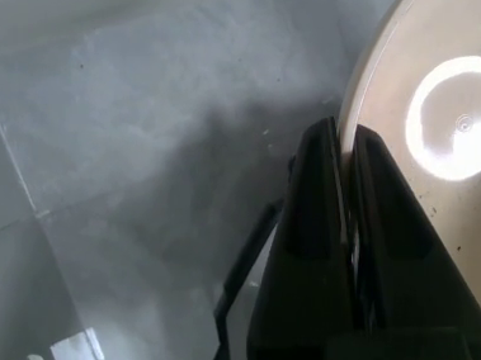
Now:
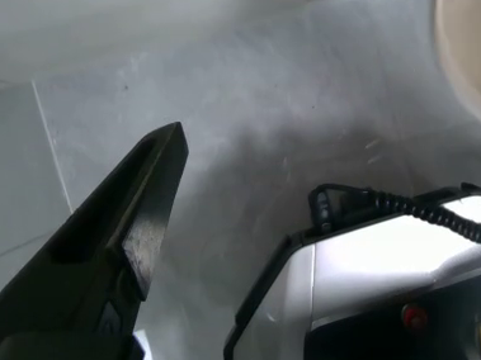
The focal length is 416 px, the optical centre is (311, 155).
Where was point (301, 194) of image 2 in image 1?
[271, 166]
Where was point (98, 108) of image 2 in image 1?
[52, 89]
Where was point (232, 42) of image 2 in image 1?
[193, 16]
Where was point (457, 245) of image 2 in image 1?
hidden
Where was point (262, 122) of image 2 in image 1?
[228, 97]
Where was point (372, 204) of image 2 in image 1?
hidden
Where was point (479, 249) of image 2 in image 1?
hidden
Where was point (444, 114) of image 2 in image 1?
hidden
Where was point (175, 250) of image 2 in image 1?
[146, 231]
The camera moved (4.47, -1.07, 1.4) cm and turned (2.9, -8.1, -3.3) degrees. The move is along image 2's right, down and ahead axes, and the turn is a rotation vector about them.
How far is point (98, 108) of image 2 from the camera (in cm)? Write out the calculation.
Same point in image 1: (52, 89)
Lens distortion: small
Without the rotation = (52, 89) rotated by (-2.9, 8.1, 3.3) degrees = (132, 102)
Shift in x = 132 - 98 = 34 px
Pixels from centre = 132 - 311 = -179 px
Depth = (focal length * move right - pixels from centre * move ahead) / shift = (416 * 4.47 - (-179) * 1.4) / 34 = (1859.52 - (-250.6)) / 34 = 2110.12 / 34 = 62.1 cm
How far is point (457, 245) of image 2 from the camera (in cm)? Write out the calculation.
Same point in image 1: hidden, so can't triangulate
Estimated depth: about 45.7 cm
